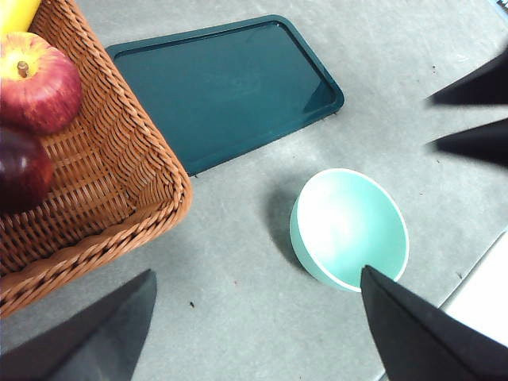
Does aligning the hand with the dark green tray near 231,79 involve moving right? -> No
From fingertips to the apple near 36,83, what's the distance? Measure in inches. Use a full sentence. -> From the fingertips, the distance to the apple near 36,83 comes to 9.2in.
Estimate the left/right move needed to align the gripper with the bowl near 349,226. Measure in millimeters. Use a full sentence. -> The TCP must translate sideways to align with the bowl near 349,226, by 100mm right.
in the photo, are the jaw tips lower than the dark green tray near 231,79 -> Yes.
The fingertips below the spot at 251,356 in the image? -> No.
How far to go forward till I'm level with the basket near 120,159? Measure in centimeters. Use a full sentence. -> To be level with the basket near 120,159, the gripper must still advance 19.5cm.
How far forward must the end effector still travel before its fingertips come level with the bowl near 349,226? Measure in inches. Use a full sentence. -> The along-axis distance from the fingertips to the bowl near 349,226 works out to 10.3in.
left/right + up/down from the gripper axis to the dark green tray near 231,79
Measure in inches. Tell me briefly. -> Go 1.4in left and 1.8in up.
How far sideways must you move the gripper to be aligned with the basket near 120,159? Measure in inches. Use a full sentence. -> For the fingers to line up with the basket near 120,159, the hand should shift 4.8in left.
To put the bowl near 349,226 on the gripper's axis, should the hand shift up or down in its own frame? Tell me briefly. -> It's down in the gripper's frame.
